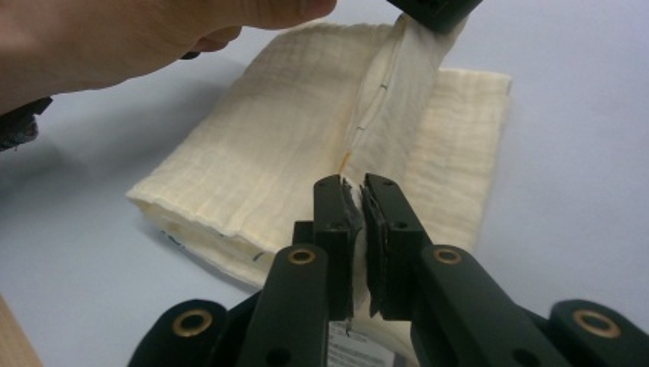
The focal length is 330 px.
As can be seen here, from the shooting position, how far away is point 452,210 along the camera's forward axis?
0.432ft

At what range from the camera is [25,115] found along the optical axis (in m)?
0.169

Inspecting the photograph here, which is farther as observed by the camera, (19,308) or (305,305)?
(19,308)

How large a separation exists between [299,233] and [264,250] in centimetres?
3.0

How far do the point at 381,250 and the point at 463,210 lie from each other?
0.240 feet

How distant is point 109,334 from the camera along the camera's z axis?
0.143 m

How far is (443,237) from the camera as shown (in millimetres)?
122

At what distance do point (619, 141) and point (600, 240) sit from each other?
5.5 cm

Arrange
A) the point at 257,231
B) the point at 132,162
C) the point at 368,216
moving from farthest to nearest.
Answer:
1. the point at 132,162
2. the point at 257,231
3. the point at 368,216

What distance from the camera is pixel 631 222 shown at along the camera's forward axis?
131mm

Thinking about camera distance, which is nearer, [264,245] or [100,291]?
[264,245]

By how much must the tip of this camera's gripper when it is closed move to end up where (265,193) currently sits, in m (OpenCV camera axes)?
(-0.031, -0.003, 0.017)

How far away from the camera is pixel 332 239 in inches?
2.99

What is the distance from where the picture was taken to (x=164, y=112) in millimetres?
218

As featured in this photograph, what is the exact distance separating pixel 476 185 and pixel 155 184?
0.447ft

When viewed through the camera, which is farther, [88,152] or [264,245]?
[88,152]

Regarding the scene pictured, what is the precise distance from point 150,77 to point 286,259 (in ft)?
0.755

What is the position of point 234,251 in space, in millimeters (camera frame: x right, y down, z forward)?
(-33, 25, 123)

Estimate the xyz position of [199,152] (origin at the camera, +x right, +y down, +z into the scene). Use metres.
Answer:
(-0.057, -0.014, 0.151)

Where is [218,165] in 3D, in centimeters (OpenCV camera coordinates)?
(-4.6, -0.7, 14.4)

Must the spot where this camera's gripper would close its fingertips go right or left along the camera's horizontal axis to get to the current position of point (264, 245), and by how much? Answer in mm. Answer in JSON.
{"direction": "left", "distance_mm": 29}

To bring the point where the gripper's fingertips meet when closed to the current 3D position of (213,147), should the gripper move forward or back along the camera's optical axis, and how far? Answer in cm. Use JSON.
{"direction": "forward", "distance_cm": 4.0}

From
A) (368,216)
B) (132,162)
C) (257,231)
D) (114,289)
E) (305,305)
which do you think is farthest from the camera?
(132,162)

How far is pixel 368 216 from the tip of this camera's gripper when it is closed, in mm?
26

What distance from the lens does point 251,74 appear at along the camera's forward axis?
0.182 m

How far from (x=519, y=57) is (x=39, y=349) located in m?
0.283

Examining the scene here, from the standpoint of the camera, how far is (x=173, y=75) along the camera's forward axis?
0.239 meters
